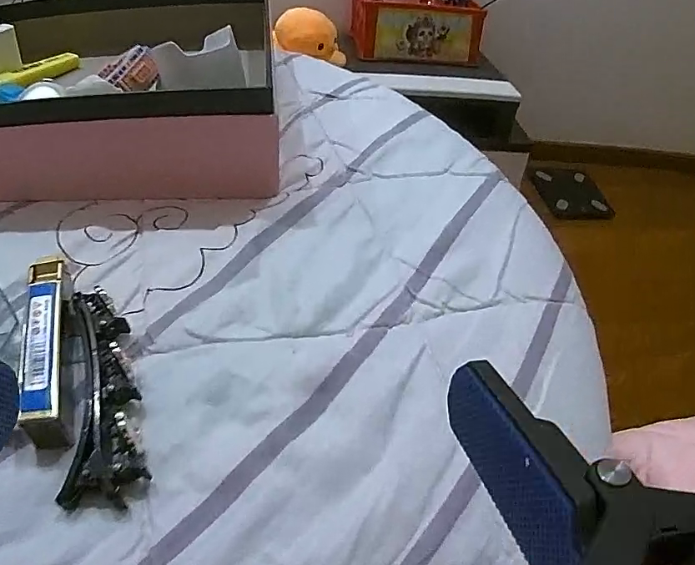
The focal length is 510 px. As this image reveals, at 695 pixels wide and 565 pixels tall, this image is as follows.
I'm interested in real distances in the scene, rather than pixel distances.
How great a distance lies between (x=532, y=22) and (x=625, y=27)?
388 mm

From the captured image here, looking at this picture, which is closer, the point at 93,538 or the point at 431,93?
the point at 93,538

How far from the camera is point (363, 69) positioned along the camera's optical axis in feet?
3.681

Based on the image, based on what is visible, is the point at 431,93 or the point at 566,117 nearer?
the point at 431,93

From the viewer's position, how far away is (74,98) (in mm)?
200

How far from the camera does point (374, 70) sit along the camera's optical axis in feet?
3.697

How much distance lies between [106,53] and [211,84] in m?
0.183

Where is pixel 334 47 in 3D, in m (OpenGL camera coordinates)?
(-0.012, 0.537, -1.102)

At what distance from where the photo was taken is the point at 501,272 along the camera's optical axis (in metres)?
0.225

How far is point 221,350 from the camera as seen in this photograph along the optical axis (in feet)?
0.598

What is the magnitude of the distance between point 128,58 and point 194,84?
1.99 inches

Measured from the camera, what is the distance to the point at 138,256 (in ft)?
0.692

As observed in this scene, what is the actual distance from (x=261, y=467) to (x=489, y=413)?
8.1cm

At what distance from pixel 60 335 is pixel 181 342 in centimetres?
4.5

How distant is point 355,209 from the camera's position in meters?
0.248

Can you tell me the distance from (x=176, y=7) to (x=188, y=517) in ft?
1.282

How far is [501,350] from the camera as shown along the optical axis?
0.635 feet

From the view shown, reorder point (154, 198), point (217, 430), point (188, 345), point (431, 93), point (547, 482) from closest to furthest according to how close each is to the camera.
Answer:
point (547, 482), point (217, 430), point (188, 345), point (154, 198), point (431, 93)

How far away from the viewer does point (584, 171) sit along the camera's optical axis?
5.485ft

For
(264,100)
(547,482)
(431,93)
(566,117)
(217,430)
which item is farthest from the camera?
(566,117)

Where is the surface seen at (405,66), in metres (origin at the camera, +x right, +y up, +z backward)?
(0.158, 0.515, -1.173)

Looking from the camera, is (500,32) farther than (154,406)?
Yes

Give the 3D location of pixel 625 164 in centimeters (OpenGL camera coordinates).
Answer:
(111.2, 40.7, -177.0)
